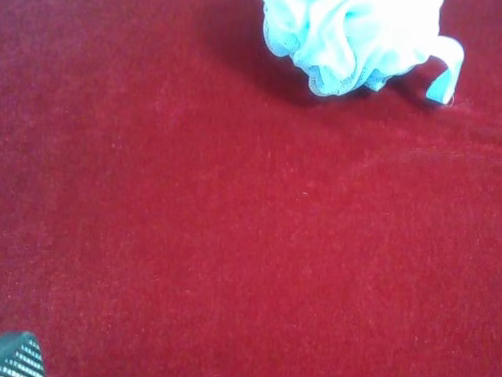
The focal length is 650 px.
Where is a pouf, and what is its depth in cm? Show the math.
Location: (354, 18)
Edges: (263, 32), (438, 32)
Apparent size = 438 − 263 = 175 px
Real size ≈ 12.6 cm
Depth = focal length × real size ÷ apparent size = 650 × 12.6 ÷ 175 = 46.8 cm
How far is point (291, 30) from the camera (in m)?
0.459
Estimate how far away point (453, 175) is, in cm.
45.8
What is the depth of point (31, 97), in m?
0.491
